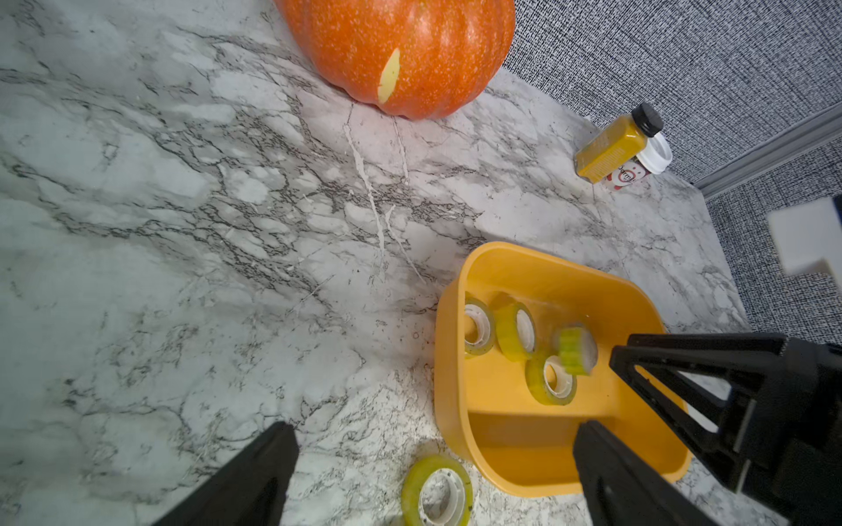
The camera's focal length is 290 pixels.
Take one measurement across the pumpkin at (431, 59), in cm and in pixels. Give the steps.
True size ≈ 17.1 cm
Opposite edges: (311, 59), (503, 59)
Size in the image = 503 - 311 = 192 px
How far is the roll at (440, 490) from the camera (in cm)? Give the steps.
True size ≈ 4.8 cm
Opposite edges: (402, 490), (472, 490)
Size in the image = 472 - 402 = 70 px
Distance from the camera = focal length · true size / size in the image = 290 · 4.8 / 70 = 19.9 cm
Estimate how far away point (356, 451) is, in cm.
19.6
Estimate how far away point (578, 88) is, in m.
0.49
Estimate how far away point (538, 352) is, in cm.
27.3
